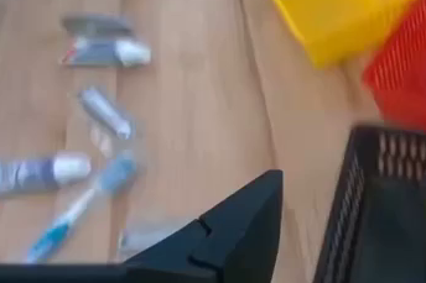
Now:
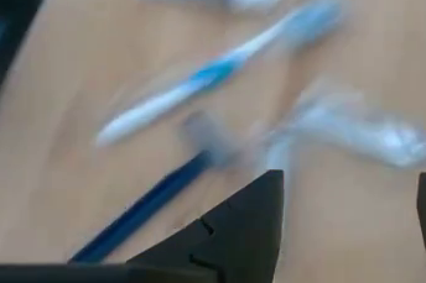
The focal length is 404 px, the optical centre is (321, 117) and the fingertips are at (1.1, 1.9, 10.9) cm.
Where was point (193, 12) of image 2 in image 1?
[26, 197]
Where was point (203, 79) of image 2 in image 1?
[43, 245]
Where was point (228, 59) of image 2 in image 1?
[60, 222]
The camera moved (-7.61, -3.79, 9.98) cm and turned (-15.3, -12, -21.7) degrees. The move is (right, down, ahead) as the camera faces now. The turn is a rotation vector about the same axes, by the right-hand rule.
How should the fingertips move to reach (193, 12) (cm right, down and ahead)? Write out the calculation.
In image 1: (26, 197)
Lens distortion: too large to triangulate
Depth ≈ 27.0 cm
Right of the camera = (x - centre x) × depth / focal length = (193 - 321) × 27.0 / 404 = -8.6 cm
Down from the camera = (y - centre y) × depth / focal length = (12 - 117) × 27.0 / 404 = -7.0 cm
Offset = (right, down, depth) - fingertips = (-8.6, -7.0, 27.0) - (1.1, 1.9, 10.9) = (-9.7, -8.9, 16.1) cm
Is that point where the fingertips would close? no
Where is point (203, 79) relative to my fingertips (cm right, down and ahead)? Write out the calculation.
In image 1: (43, 245)
Lens distortion: too large to triangulate
Depth ≈ 24.0 cm
Right of the camera = (x - centre x) × depth / focal length = (203 - 321) × 24.0 / 404 = -7.0 cm
Down from the camera = (y - centre y) × depth / focal length = (79 - 117) × 24.0 / 404 = -2.3 cm
Offset = (right, down, depth) - fingertips = (-7.0, -2.3, 24.0) - (1.1, 1.9, 10.9) = (-8.1, -4.2, 13.1) cm
Is that point where the fingertips would close? no
